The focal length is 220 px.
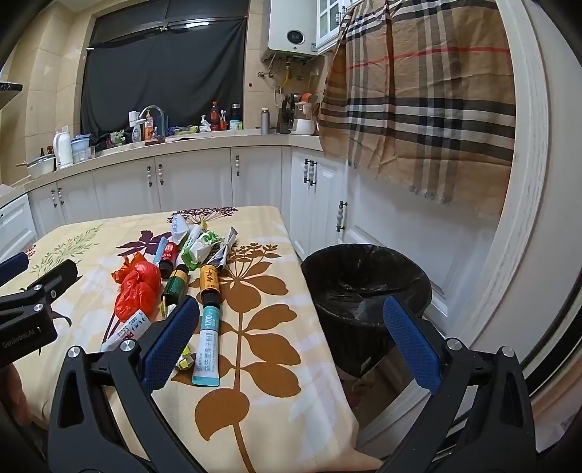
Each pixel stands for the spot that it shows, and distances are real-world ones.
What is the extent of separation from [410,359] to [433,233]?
0.454 meters

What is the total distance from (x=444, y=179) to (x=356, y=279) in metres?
0.319

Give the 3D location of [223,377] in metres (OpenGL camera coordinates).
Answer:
(-0.059, -0.123, -0.157)

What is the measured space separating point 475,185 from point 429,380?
383 mm

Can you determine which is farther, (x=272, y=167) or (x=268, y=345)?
(x=272, y=167)

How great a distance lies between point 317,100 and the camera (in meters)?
1.480

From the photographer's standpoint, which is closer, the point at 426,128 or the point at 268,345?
the point at 268,345

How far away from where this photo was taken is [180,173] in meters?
1.088

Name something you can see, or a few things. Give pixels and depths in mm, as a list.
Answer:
- bin [364,277]: 537 mm
- small yellow scrap [186,360]: 149 mm
- teal-and-white tube [209,346]: 177 mm

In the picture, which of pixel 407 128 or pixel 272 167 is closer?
pixel 407 128

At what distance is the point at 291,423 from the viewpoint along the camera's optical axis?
0.122 m

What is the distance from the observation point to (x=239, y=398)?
14.0cm

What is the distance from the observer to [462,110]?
264mm

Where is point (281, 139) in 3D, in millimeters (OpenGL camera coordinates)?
(-62, 534, -1181)

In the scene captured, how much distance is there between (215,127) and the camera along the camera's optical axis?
155.2 cm

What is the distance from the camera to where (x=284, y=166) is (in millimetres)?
1275

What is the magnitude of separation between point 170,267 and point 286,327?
184mm

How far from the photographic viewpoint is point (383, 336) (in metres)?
0.305
